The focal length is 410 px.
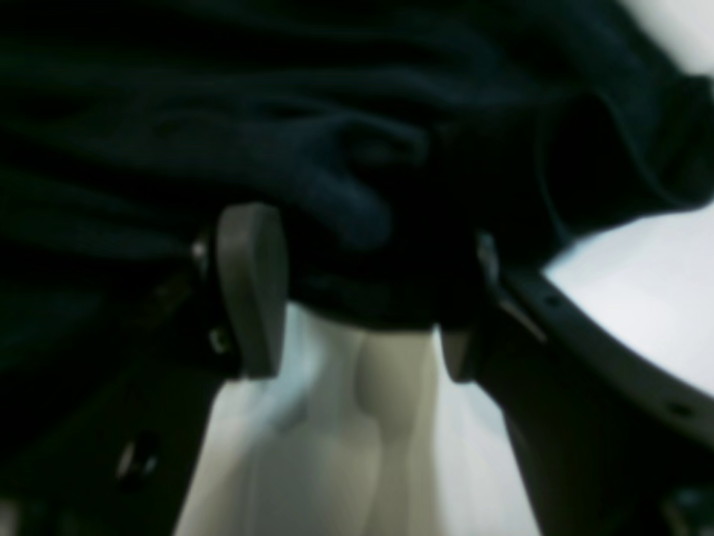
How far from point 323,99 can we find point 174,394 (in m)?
0.087

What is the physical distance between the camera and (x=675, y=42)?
0.133 metres

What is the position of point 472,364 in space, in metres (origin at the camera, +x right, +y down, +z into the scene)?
(0.025, 0.021, 0.090)

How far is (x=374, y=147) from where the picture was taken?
113mm

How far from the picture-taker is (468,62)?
12.2cm

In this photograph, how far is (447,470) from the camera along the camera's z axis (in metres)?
0.103

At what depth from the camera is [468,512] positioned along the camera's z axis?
3.97 inches

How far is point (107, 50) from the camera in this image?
4.56 inches

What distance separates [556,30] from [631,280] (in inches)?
3.01

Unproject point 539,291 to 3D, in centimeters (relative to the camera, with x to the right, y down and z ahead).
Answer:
(3.5, 0.4, 7.7)

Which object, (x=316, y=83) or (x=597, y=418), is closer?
(x=597, y=418)

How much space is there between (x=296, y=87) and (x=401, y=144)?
0.035 meters

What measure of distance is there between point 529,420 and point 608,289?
0.061m

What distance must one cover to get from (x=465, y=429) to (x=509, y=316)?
0.045 meters

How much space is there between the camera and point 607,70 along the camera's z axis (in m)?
0.121

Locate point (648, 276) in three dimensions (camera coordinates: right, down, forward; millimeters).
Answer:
(84, 2, 116)

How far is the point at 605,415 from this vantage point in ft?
0.188

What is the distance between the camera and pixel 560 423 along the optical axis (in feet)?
0.217
